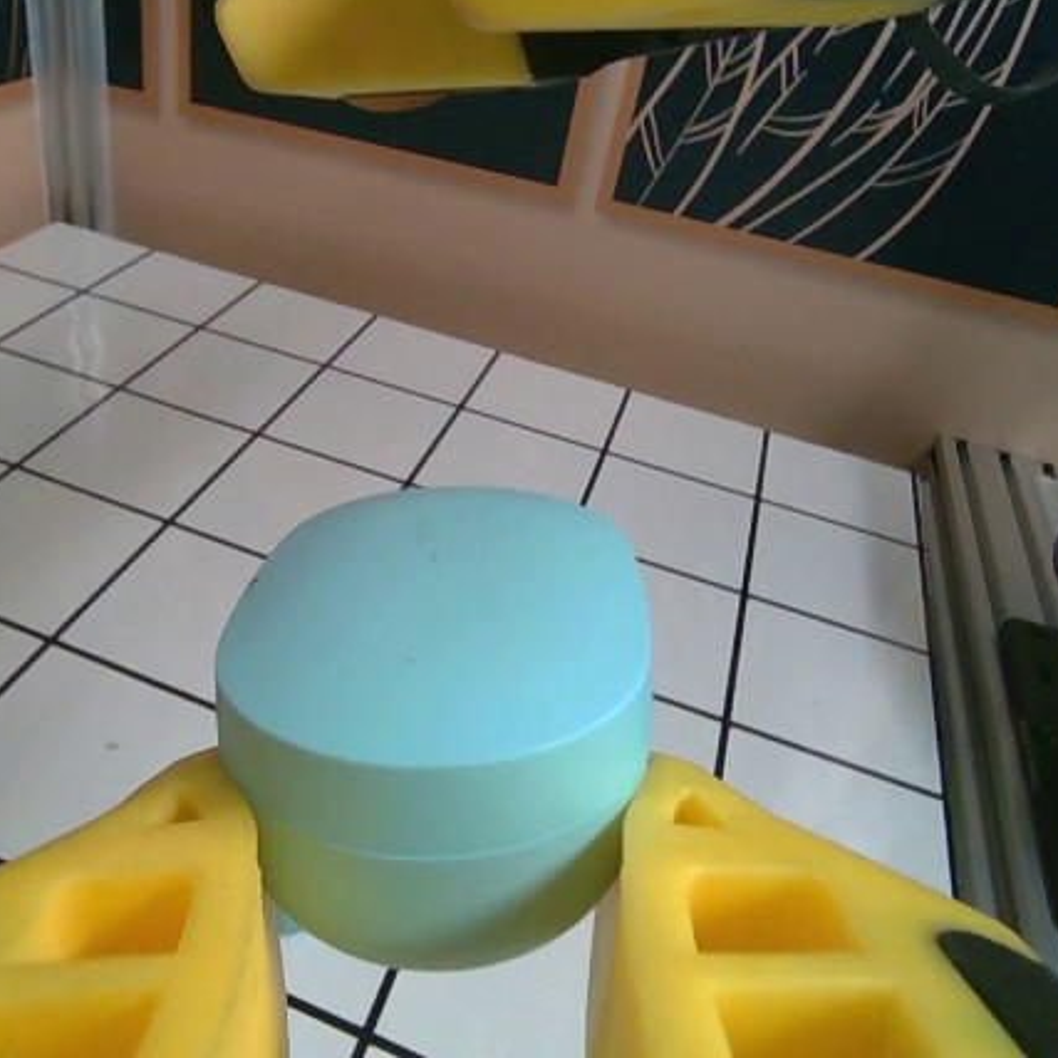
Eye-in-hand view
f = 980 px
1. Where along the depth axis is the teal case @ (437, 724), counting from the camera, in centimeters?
7.3 cm
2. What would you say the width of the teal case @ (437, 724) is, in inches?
1.4 in
